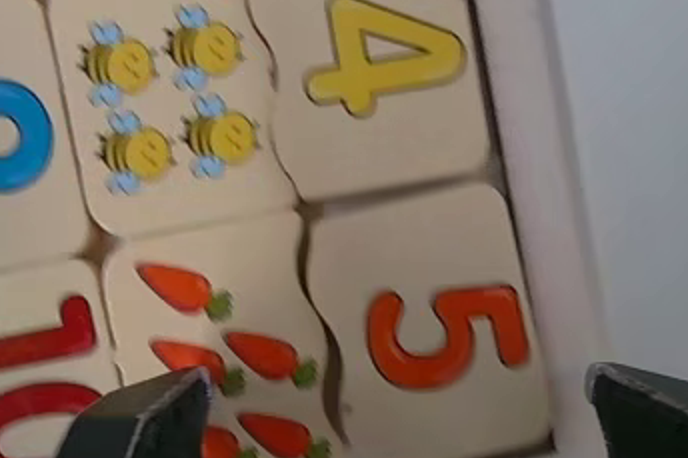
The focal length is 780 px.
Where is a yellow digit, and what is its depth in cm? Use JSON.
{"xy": [433, 63], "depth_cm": 10.3}
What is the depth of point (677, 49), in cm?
10.4
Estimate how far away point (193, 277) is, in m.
0.106
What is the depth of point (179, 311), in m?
0.106
